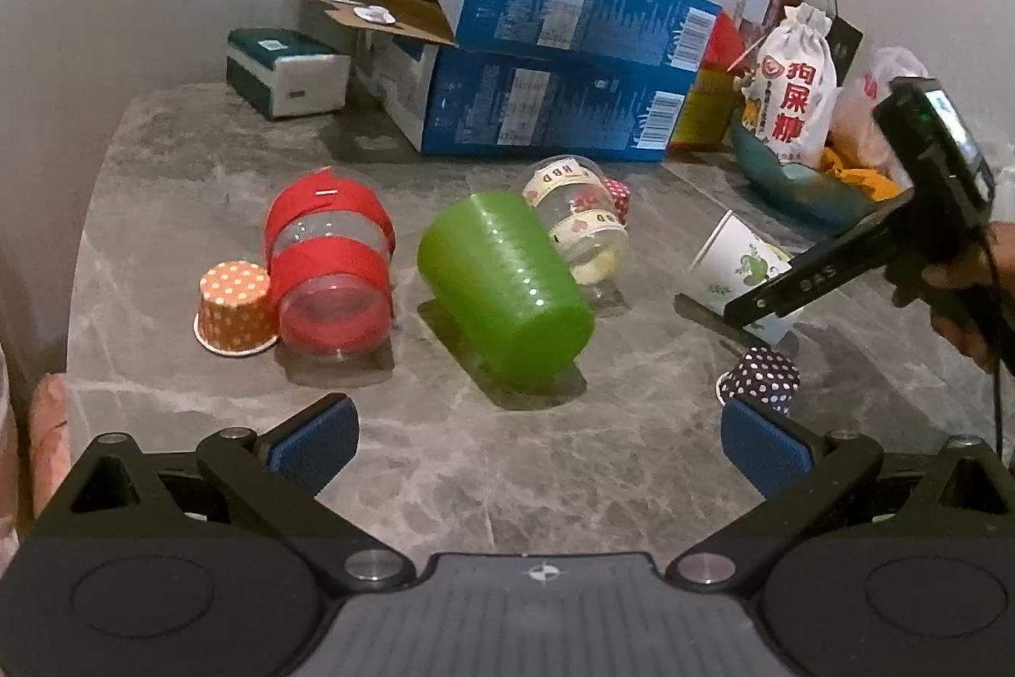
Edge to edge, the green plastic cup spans 0.058 meters.
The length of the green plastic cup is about 0.097 meters.
